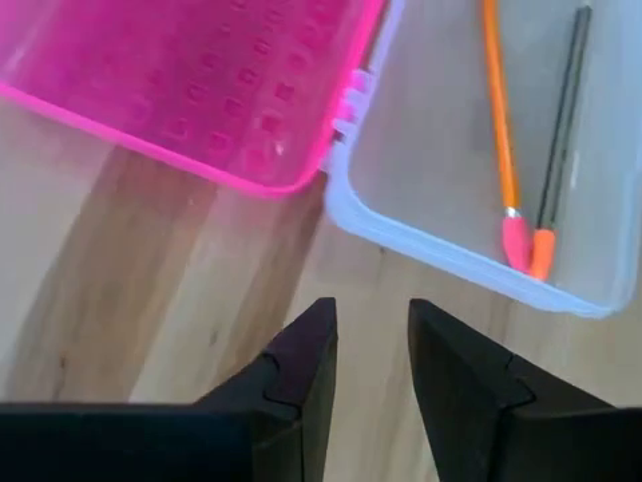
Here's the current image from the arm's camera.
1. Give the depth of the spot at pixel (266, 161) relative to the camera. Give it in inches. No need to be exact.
I'd estimate 7 inches.
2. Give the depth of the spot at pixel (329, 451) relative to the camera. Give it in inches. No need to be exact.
I'd estimate 7 inches.
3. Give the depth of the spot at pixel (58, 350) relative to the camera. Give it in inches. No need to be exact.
I'd estimate 6 inches.
